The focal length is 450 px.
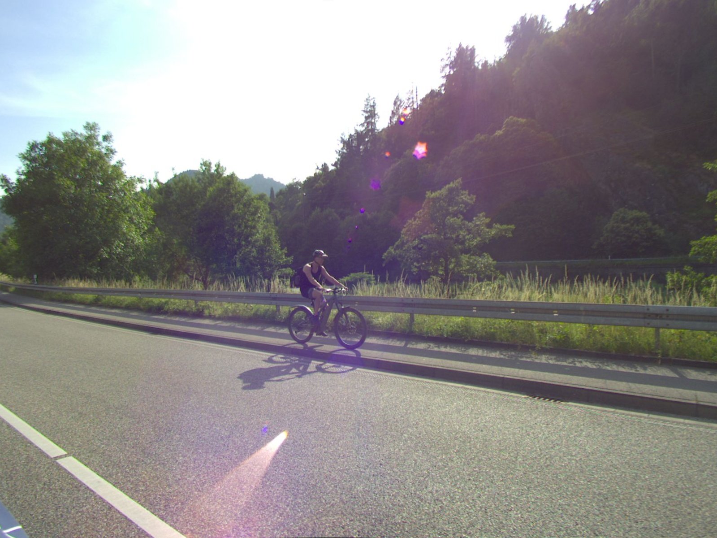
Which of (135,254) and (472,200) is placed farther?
(135,254)

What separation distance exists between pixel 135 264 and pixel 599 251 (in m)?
71.0

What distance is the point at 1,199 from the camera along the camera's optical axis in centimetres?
2895

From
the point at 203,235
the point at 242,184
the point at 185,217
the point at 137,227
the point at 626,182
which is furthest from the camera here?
the point at 626,182

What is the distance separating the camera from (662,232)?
70.1m

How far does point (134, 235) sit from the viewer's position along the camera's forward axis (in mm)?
29325

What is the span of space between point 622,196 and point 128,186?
254ft

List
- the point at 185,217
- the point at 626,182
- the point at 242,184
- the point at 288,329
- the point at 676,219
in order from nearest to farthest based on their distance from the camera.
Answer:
the point at 288,329 → the point at 242,184 → the point at 185,217 → the point at 676,219 → the point at 626,182

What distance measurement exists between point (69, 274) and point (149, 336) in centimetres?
2159

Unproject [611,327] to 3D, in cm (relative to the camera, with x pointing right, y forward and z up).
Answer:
(383, 707, -86)

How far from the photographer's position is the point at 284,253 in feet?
125

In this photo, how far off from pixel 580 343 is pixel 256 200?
3750 centimetres

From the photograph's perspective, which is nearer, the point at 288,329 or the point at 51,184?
the point at 288,329

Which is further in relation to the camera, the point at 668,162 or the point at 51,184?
the point at 668,162

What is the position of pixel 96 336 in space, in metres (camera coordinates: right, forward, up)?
(-6.90, 11.37, -1.73)

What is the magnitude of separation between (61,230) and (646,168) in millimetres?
83856

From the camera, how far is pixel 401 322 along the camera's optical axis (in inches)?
365

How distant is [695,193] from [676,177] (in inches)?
146

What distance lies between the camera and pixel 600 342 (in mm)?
6995

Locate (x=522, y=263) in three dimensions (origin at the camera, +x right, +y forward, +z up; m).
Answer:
(26.64, 75.02, 0.85)

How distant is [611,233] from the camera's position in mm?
75189

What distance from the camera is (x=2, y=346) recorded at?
31.1 ft

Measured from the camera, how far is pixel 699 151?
259 ft
